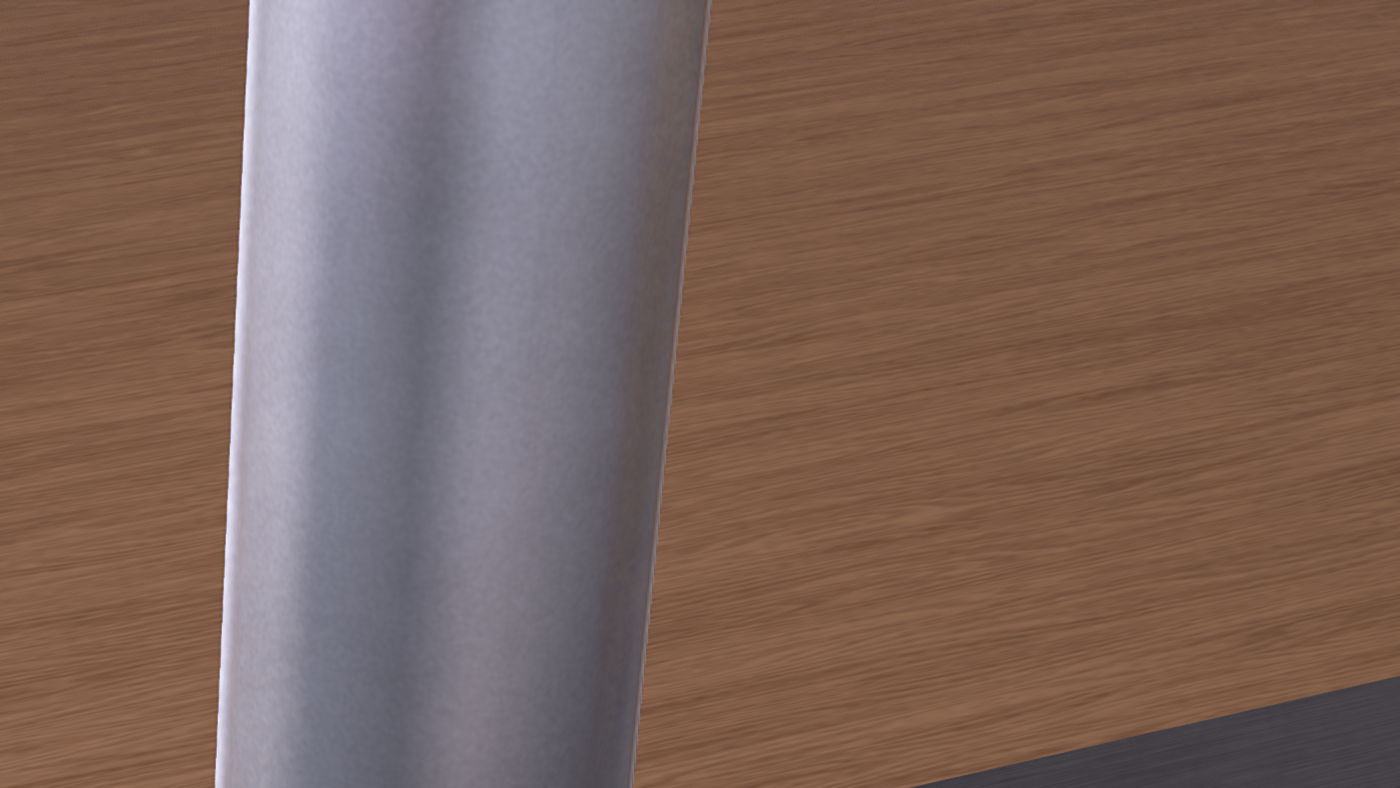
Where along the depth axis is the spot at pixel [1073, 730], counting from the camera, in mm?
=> 2008
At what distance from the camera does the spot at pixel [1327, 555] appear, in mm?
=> 2226
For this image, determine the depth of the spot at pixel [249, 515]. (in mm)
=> 283
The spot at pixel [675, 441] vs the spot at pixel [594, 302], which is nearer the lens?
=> spot at pixel [594, 302]
